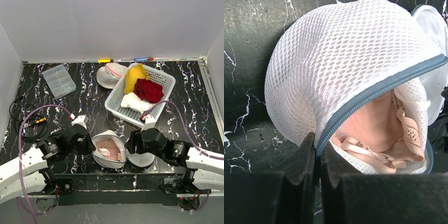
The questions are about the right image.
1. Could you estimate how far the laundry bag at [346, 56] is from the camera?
about 11.8 centimeters
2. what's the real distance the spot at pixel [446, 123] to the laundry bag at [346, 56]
about 35.0 centimeters
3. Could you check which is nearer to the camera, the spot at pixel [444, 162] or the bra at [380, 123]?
the bra at [380, 123]
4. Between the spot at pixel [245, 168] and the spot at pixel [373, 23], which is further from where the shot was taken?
the spot at pixel [245, 168]
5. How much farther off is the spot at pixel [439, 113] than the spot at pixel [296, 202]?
about 32.6 centimeters
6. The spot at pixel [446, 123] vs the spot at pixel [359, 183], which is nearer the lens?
the spot at pixel [359, 183]
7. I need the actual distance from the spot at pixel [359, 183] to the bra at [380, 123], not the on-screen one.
about 20.7 centimeters
